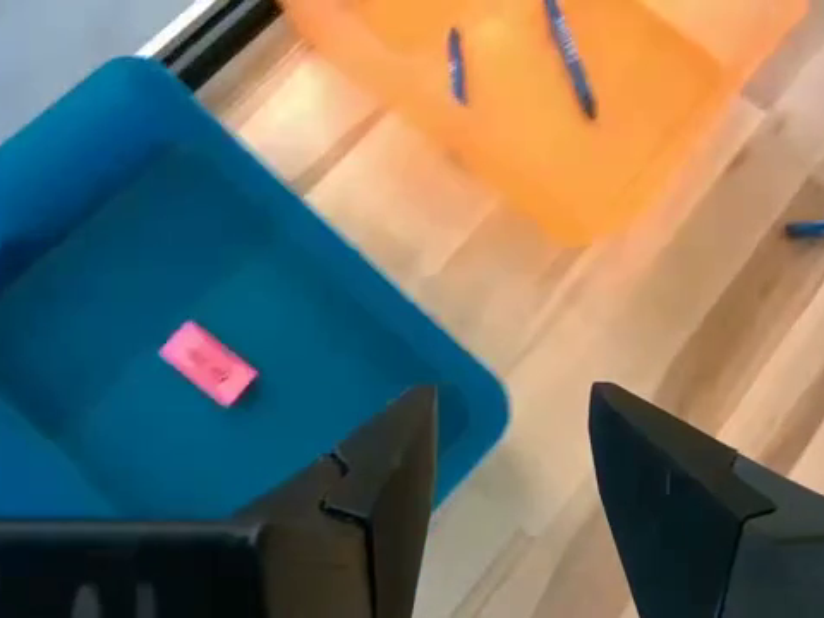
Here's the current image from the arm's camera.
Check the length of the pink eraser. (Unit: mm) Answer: 50 mm
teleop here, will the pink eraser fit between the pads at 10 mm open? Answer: no
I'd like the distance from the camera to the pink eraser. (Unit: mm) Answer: 291 mm
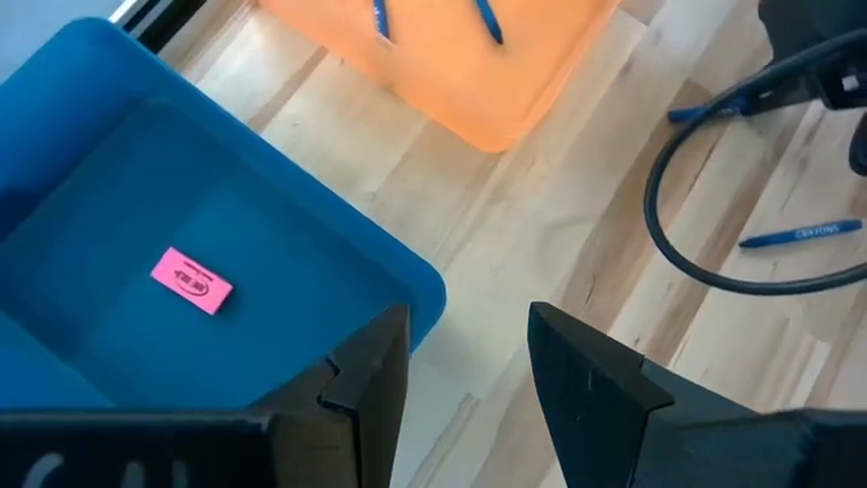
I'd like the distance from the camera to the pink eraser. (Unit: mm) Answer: 270 mm
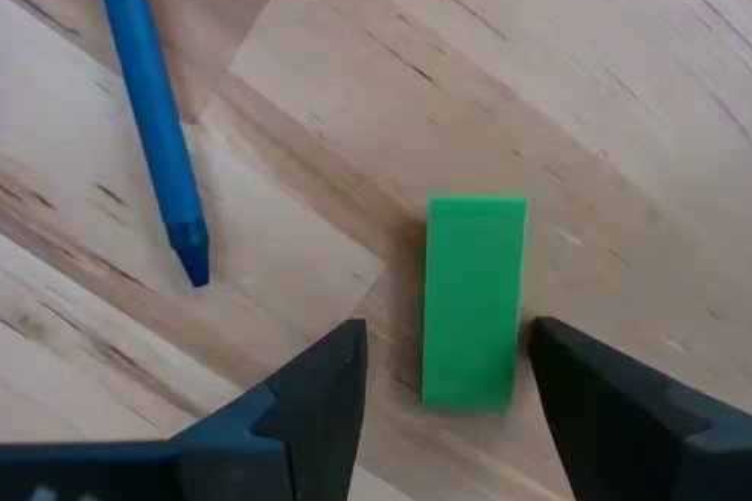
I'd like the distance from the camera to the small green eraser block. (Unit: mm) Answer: 88 mm
